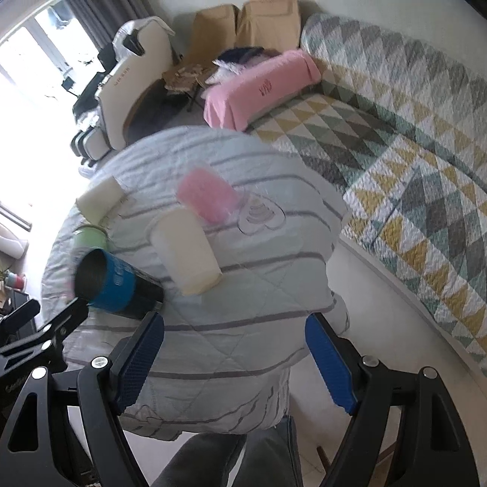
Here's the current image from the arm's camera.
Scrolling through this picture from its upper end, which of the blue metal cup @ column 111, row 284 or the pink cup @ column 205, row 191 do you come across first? the pink cup
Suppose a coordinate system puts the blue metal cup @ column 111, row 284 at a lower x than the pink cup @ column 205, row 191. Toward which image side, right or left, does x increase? right
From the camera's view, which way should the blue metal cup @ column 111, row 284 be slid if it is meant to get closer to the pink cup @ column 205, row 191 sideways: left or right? right
